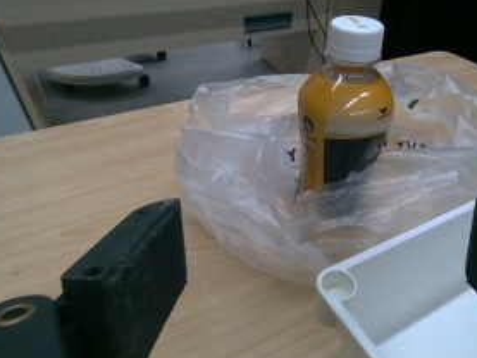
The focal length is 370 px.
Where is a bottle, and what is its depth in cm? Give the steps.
Position in the image: (348, 121)
Edges: (298, 104), (393, 104)
Size in pixels = 393 - 298 = 95 px
Physical size ≈ 5.5 cm
Distance = focal length · physical size / size in pixels = 370 · 5.5 / 95 = 21.4 cm
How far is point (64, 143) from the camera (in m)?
0.390
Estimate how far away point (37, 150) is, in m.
0.379
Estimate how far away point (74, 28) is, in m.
1.178
